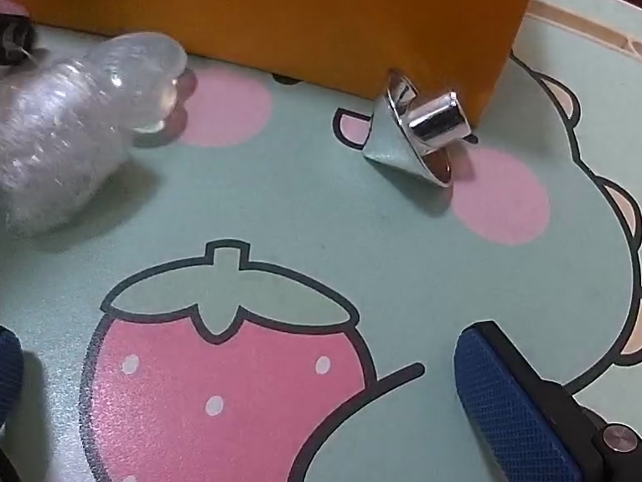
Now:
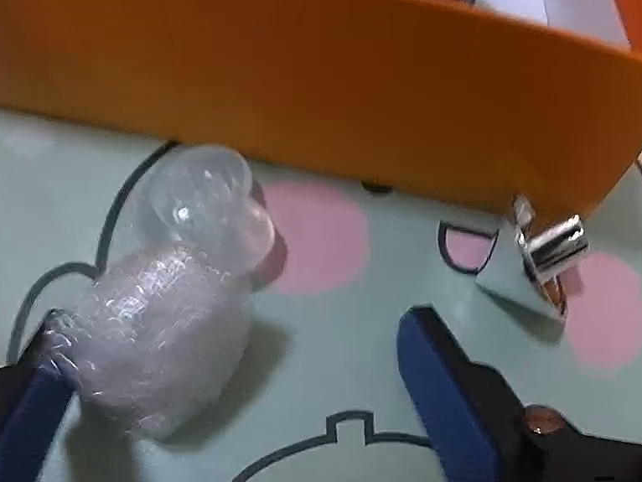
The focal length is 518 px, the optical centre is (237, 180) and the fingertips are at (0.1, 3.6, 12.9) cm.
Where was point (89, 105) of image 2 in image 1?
[60, 4]
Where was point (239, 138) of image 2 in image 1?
[177, 31]
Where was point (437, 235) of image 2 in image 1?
[333, 118]
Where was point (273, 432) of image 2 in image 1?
[157, 251]
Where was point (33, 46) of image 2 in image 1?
out of view
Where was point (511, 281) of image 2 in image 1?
[393, 149]
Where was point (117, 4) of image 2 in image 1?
out of view
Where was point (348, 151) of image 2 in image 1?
[264, 43]
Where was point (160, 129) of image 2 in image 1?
[115, 26]
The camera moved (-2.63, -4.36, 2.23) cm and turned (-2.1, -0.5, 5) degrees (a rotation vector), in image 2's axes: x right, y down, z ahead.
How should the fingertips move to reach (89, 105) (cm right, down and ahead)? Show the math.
Same point in image 1: (60, 4)
Lens distortion: too large to triangulate
Depth ≈ 15.8 cm
Right of the camera ≈ -4.7 cm
Down from the camera ≈ -2.4 cm
From the fingertips = (right, down, depth) − fingertips = (-4.7, -2.4, 15.8) − (0.1, 3.6, 12.9) = (-4.8, -6.0, 2.9) cm
Would the fingertips close on that exact spot? no
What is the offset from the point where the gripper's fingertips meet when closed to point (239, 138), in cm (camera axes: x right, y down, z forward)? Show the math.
Same point in image 1: (177, 31)
Lens distortion: small
Corrected for the turn = (177, 31) rotated by (2.1, 0.5, -5) degrees = (167, 16)
Shift in y = 16 − 138 = -122 px
Pixels from centre = 16 − 180 = -164 px
Depth = (focal length × move down − pixels from centre × move ahead) ÷ shift = (518 × (-4.36) − (-164) × 2.23) ÷ (-122) = (-2258.48 − (-365.72)) ÷ (-122) = -1892.76 ÷ (-122) = 15.5 cm
Right of the camera = (x − centre x) × depth ÷ focal length = (239 − 237) × 15.5 ÷ 518 = 0.1 cm
Down from the camera = (y − centre y) × depth ÷ focal length = (138 − 180) × 15.5 ÷ 518 = -1.3 cm
From the fingertips = (right, down, depth) − fingertips = (0.1, -1.3, 15.5) − (0.1, 3.6, 12.9) = (0.0, -4.9, 2.6) cm
Would the fingertips close on that exact spot? no
